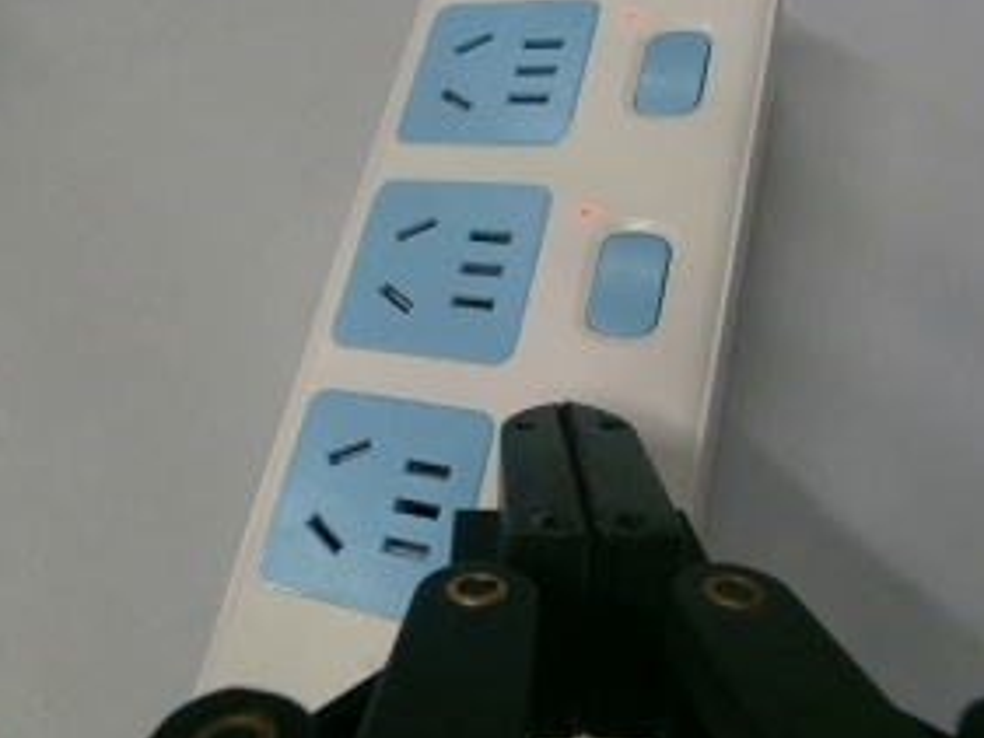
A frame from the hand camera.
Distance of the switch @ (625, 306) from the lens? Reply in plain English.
The range from the camera to the switch @ (625, 306) is 119 mm.
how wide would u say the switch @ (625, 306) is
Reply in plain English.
The real width of the switch @ (625, 306) is roughly 10 mm.
